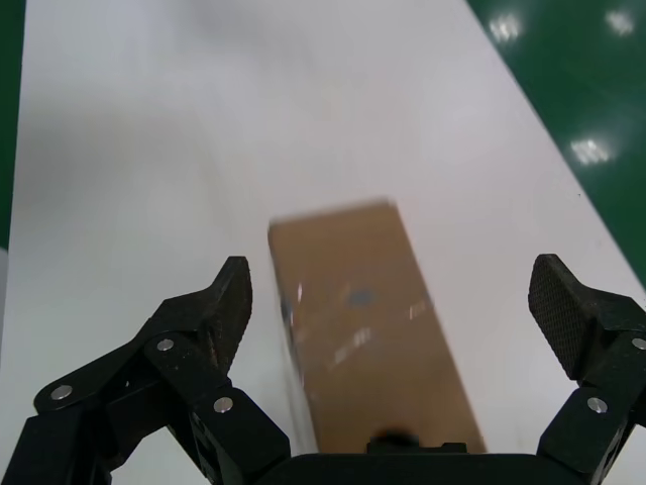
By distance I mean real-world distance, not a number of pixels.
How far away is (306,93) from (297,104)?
0.064ft

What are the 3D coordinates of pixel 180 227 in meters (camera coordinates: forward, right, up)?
(0.414, -0.129, 0.013)

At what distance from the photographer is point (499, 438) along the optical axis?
0.336 metres

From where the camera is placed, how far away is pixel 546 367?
14.14 inches

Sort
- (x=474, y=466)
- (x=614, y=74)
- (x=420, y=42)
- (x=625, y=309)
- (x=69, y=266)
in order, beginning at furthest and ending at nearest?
(x=614, y=74), (x=420, y=42), (x=69, y=266), (x=625, y=309), (x=474, y=466)

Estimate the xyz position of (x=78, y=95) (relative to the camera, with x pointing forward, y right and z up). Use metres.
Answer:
(0.486, -0.255, 0.154)

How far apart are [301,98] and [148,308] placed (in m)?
0.271

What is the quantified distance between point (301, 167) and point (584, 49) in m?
1.604

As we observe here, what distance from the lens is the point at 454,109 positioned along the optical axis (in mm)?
493

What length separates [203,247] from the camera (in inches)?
15.97

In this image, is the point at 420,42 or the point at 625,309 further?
the point at 420,42

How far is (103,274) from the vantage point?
15.44 inches

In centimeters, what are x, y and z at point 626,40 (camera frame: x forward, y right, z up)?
(155.9, 114.8, 76.6)

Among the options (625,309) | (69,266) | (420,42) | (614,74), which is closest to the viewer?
(625,309)

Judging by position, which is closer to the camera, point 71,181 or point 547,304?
point 547,304

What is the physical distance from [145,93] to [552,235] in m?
0.449

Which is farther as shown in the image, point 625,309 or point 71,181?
point 71,181

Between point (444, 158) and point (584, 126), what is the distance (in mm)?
1207

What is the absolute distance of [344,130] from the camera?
47.4cm

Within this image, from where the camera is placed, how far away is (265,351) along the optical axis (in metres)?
0.364

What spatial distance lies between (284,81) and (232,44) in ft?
0.270

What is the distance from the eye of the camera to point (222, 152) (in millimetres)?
456

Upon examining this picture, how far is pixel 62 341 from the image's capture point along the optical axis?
14.32 inches
